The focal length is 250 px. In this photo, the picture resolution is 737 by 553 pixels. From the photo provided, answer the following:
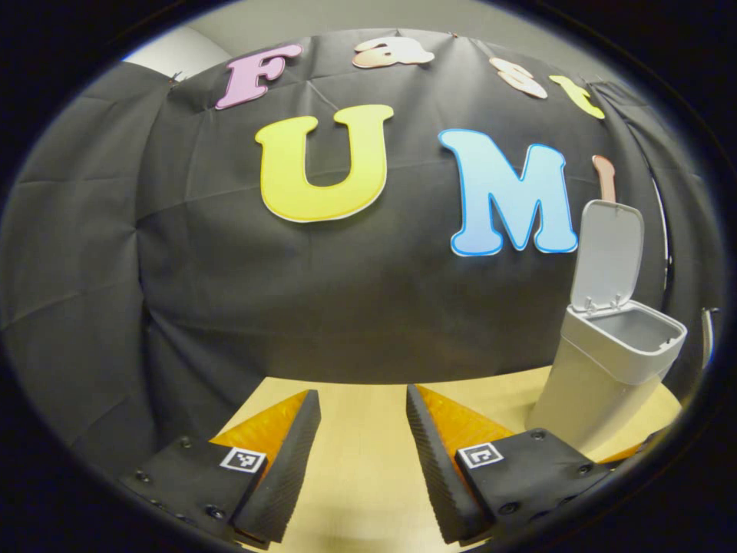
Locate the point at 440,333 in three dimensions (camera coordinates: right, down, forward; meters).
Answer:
(0.175, 0.156, 0.564)

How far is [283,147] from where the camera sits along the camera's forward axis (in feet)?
1.614

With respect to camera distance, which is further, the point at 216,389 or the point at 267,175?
the point at 216,389

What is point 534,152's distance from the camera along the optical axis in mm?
444

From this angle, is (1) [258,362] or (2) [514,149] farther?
(1) [258,362]

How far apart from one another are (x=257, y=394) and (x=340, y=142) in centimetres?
76.3

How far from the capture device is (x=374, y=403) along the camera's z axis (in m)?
0.534

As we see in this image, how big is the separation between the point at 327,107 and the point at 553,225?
657 millimetres

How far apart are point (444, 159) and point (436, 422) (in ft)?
1.837

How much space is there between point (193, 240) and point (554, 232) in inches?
37.46

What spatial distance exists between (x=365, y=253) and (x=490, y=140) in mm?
450

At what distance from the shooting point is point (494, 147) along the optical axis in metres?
0.453

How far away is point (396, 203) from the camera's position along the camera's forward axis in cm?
50.9

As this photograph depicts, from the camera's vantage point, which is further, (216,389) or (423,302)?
(216,389)

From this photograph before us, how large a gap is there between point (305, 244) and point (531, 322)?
62.1 centimetres

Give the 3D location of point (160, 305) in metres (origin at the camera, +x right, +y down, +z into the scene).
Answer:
(-0.688, 0.100, 0.590)

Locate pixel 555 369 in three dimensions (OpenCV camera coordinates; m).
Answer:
(0.331, 0.178, 0.307)

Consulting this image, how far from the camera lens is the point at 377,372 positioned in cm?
60.2

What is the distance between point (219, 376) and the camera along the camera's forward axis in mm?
637

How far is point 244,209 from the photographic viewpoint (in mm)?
530

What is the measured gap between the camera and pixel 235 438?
0.074 m
